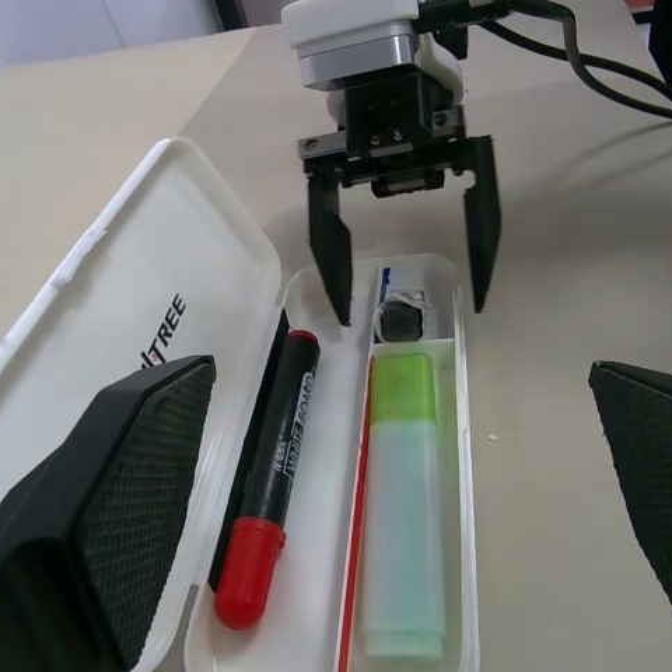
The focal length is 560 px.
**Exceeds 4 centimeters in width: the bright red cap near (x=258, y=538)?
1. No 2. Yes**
1.

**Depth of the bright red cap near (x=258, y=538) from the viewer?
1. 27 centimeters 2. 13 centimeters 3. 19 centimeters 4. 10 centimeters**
3.

